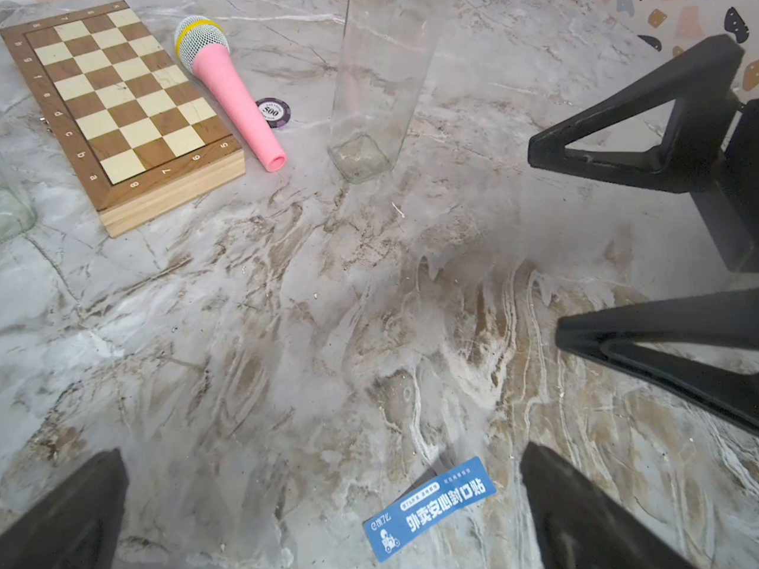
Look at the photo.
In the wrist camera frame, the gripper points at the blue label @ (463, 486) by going down.
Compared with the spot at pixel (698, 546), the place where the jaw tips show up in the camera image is higher.
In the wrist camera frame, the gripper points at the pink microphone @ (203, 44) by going up.
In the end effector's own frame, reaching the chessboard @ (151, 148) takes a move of 14 cm left, 1 cm up and 26 cm forward.
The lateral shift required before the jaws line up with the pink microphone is 11 cm left.
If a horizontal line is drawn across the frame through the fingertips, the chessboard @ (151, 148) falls above it.
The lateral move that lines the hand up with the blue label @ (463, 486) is 9 cm right.
